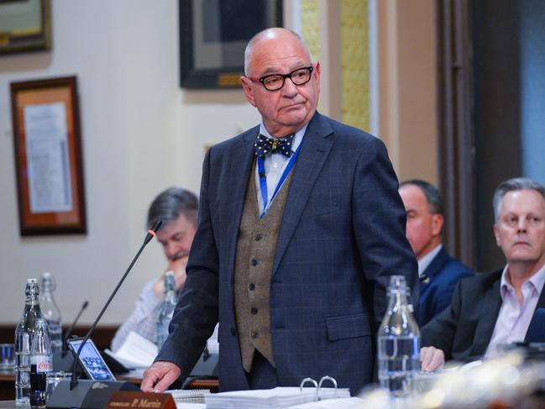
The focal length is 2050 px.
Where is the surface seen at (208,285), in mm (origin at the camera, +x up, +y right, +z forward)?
(-230, -180, 5786)

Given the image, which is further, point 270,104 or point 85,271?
point 85,271

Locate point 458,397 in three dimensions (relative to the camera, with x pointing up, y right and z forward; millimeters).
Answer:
(-334, 321, 3544)

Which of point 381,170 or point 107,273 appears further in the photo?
point 107,273

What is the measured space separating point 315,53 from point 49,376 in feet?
16.3

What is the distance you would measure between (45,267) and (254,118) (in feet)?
5.57

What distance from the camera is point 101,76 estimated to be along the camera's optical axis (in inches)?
473

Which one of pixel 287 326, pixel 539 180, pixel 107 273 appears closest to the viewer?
pixel 287 326

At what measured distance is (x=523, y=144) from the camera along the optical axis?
10.2 meters

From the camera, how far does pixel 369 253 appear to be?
5197 mm

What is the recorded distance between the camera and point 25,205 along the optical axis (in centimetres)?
1251

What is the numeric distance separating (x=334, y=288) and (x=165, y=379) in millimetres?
514

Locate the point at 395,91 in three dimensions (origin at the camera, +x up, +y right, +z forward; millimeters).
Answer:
(580, 631, 10470)

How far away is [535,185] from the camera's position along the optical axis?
8.03m

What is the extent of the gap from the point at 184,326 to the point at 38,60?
6.91 m

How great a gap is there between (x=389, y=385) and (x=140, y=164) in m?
7.90

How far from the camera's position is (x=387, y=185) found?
17.5 ft

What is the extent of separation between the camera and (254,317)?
5378 millimetres

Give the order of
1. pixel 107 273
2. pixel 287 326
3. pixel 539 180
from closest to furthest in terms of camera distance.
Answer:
pixel 287 326 < pixel 539 180 < pixel 107 273

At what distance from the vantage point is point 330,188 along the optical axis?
211 inches

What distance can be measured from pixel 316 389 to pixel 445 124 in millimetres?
6091

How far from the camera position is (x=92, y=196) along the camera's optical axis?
12.1 metres

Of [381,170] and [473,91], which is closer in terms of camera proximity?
[381,170]
